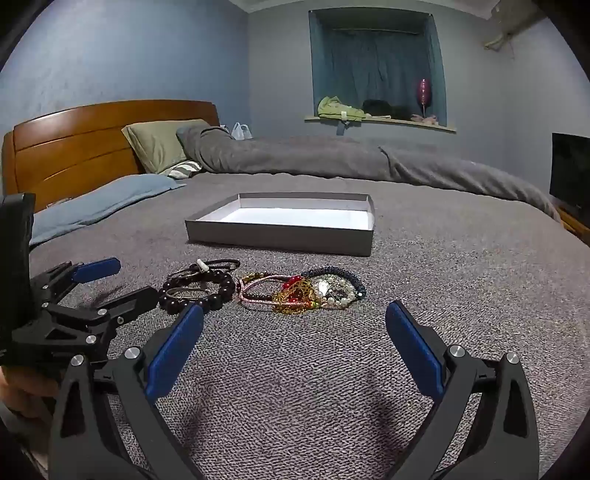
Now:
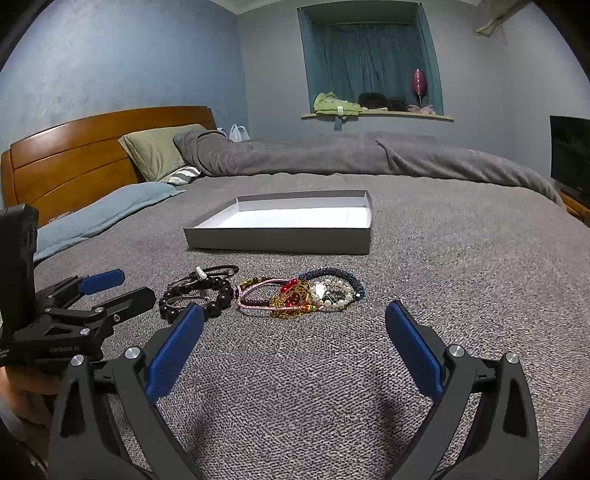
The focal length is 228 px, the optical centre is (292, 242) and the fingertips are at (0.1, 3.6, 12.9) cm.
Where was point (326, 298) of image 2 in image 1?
[329, 296]
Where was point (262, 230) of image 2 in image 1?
[265, 226]
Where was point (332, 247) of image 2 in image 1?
[334, 247]
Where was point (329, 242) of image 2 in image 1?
[331, 242]
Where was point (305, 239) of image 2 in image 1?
[308, 237]
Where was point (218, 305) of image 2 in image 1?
[220, 298]
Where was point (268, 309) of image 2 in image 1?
[271, 304]
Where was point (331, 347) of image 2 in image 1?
[335, 343]
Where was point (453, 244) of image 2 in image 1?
[452, 251]
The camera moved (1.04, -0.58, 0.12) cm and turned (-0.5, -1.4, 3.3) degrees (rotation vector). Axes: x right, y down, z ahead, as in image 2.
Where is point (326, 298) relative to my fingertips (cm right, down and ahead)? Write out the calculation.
Match in image 1: (329, 296)
Lens distortion: small
Without the rotation = (329, 296) rotated by (0.5, 1.4, -3.3) degrees = (338, 292)
Shift in x = 338 - 326 = 12 px
Pixels from centre = 338 - 292 = 46 px
Depth = (focal length · move right - pixels from centre · move ahead) / shift = (228 · 1.04 - 46 · 0.12) / 12 = (237.12 - 5.52) / 12 = 231.6 / 12 = 19.3 cm
Right of the camera ≈ 3.0 cm
Down from the camera ≈ 4.9 cm
Offset = (right, down, depth) - fingertips = (3.0, 4.9, 19.3) - (0.1, 3.6, 12.9) = (2.9, 1.3, 6.4) cm
Would closing now pinch that exact spot? no
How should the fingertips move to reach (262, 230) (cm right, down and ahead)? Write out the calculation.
Match in image 1: (265, 226)
Lens distortion: small
Without the rotation = (265, 226) rotated by (0.5, 1.4, -3.3) degrees = (270, 225)
Shift in x = 270 - 262 = 8 px, too small to triangulate
Depth by eye ≈ 30.1 cm
Right of the camera = (x - centre x) · depth / focal length = (262 - 292) · 30.1 / 228 = -4.0 cm
Down from the camera = (y - centre y) · depth / focal length = (230 - 242) · 30.1 / 228 = -1.6 cm
Offset = (right, down, depth) - fingertips = (-4.0, -1.6, 30.1) - (0.1, 3.6, 12.9) = (-4.1, -5.2, 17.2) cm
Would closing now pinch that exact spot? no
